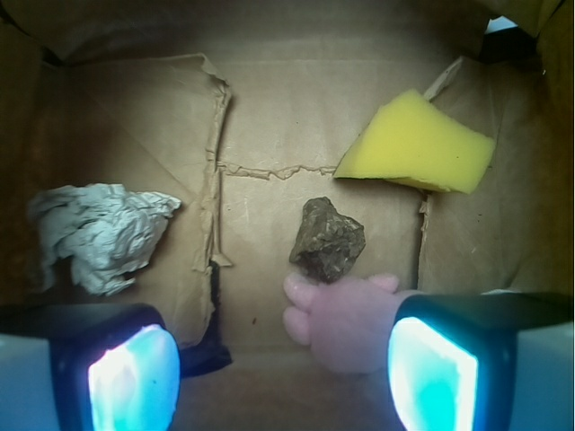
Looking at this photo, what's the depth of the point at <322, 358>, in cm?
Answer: 13.3 cm.
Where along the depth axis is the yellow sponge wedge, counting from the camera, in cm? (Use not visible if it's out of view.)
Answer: 12.3 cm.
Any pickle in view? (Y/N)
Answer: N.
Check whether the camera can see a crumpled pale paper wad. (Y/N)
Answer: Y.
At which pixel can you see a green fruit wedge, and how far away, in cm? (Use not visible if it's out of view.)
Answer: not visible
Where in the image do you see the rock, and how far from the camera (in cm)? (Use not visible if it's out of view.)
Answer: <328, 239>, 12.5 cm
